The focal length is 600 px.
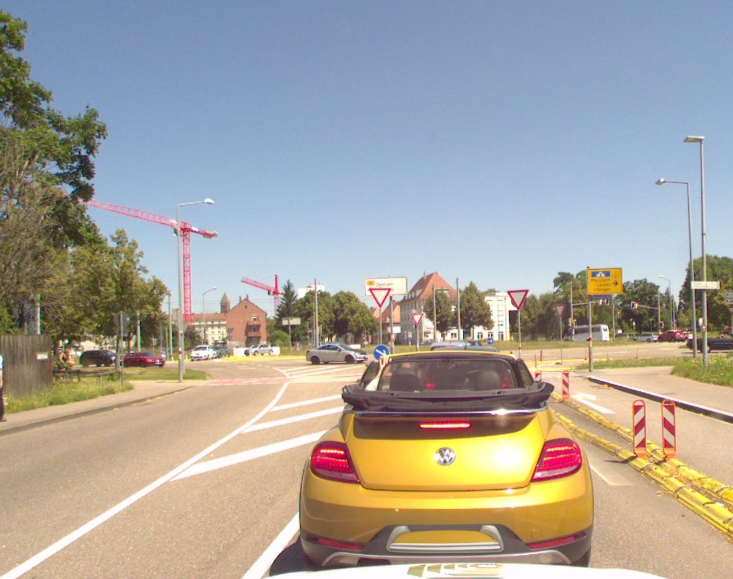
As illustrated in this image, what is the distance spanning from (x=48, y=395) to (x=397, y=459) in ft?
58.4

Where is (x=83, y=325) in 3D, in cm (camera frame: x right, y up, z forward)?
(-1826, -252, 4302)

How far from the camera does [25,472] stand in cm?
839

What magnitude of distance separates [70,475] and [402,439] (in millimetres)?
6167

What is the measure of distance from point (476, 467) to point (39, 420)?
1385 centimetres

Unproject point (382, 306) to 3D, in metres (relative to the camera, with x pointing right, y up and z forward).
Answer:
(0.77, -0.64, 21.71)

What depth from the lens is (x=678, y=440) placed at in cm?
811

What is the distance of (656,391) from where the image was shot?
14.3 metres

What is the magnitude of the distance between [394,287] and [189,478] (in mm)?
19045

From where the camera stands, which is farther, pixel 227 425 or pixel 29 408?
pixel 29 408

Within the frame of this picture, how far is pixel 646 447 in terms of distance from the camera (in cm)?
695

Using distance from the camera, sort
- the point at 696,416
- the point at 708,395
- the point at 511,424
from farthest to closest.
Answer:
the point at 708,395, the point at 696,416, the point at 511,424

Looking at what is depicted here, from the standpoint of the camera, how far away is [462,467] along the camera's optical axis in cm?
322

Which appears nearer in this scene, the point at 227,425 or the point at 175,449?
the point at 175,449

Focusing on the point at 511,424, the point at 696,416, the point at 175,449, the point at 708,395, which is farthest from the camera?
the point at 708,395

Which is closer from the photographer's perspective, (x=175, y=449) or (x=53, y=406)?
(x=175, y=449)

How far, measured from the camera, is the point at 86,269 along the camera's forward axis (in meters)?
39.1

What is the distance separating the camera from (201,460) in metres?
8.32

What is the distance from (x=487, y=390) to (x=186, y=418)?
11382mm

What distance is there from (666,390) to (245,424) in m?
10.2

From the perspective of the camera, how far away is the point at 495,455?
3250mm

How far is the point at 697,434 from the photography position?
27.9ft

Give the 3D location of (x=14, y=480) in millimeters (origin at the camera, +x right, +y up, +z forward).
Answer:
(-4231, -2357, 7934)
